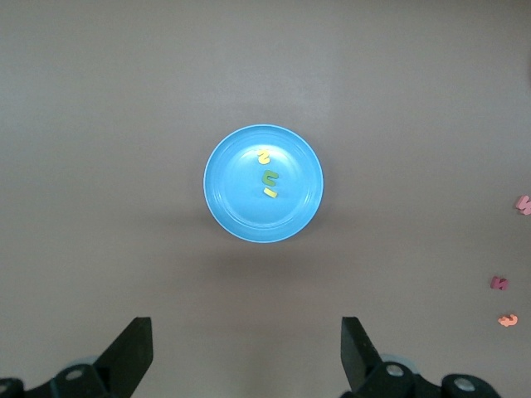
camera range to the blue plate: 54.6 centimeters
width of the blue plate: 19.5 centimeters
